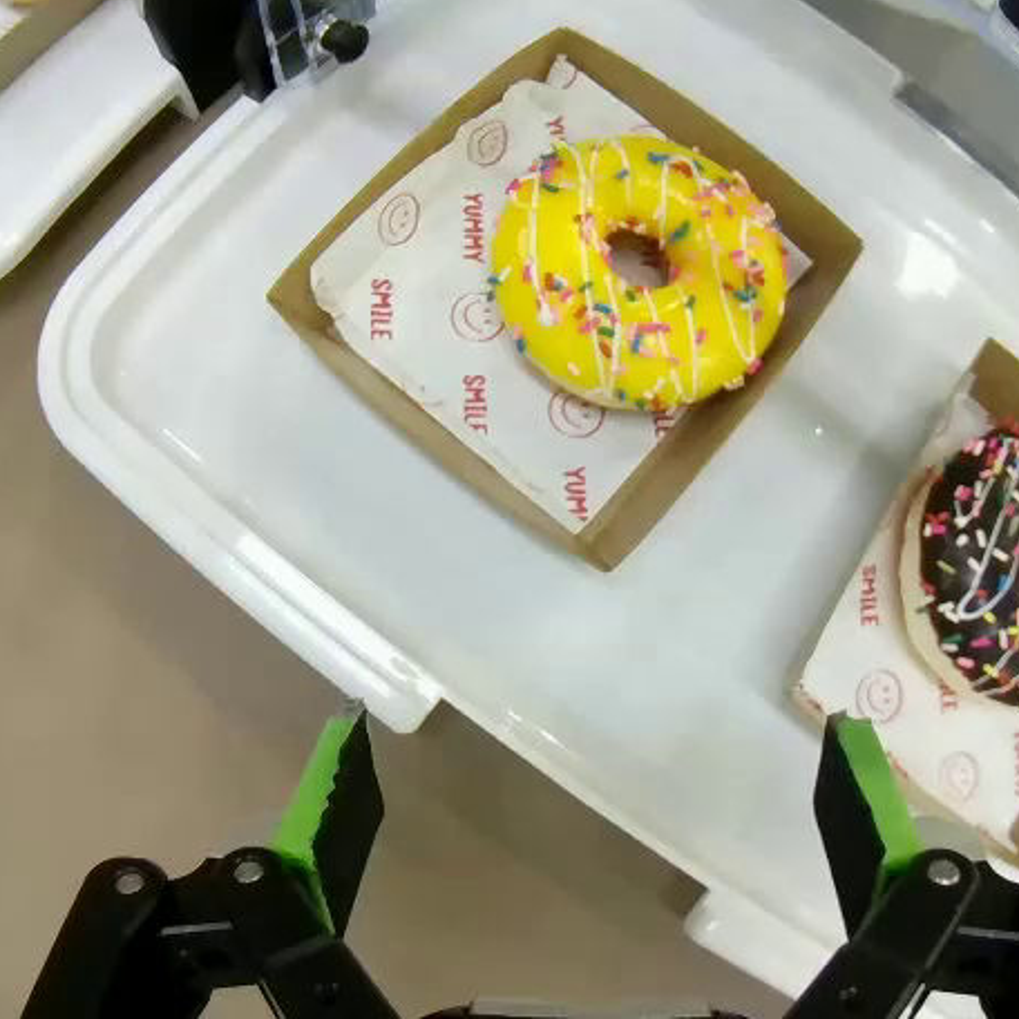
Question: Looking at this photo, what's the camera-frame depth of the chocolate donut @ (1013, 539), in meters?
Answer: 0.225m

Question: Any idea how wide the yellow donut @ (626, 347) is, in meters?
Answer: 0.090m

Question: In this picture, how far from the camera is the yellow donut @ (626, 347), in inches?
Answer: 8.9in

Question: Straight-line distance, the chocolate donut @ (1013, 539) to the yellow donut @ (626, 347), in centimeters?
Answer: 13.5cm

